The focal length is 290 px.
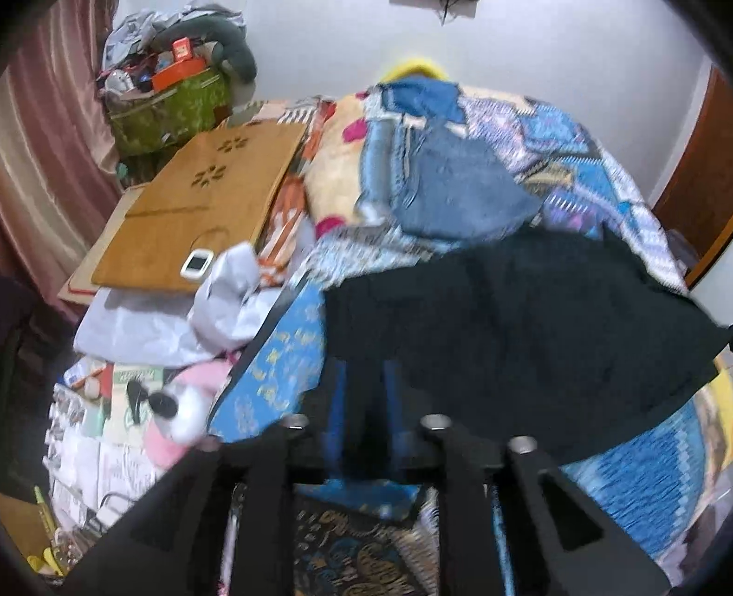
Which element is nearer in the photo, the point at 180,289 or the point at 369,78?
the point at 180,289

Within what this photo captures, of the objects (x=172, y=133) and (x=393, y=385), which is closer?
(x=393, y=385)

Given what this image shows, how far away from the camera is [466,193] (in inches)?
16.84

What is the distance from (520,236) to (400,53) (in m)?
1.338

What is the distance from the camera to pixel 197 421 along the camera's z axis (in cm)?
21.8

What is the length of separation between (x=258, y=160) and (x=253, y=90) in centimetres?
116.1

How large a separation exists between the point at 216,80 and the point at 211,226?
1.212 metres

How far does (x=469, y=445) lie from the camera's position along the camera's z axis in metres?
0.069

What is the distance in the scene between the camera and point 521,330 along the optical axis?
0.646ft

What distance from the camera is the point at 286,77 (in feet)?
3.666

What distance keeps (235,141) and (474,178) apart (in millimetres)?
535

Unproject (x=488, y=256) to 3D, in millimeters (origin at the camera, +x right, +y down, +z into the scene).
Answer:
(118, -40, 258)

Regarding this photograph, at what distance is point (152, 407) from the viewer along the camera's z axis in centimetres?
19.3

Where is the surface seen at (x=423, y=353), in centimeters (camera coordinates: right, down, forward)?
(4.3, 4.2, 20.9)

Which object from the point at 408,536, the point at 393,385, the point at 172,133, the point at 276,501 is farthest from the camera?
the point at 172,133

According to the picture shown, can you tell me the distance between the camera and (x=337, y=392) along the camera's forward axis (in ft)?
0.322

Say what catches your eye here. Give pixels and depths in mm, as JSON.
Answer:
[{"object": "phone", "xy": [197, 263], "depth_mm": 329}, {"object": "green bag", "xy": [170, 107], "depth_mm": 809}, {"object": "wooden lap desk", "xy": [202, 200], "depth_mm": 421}]

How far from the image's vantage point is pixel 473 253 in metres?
0.264
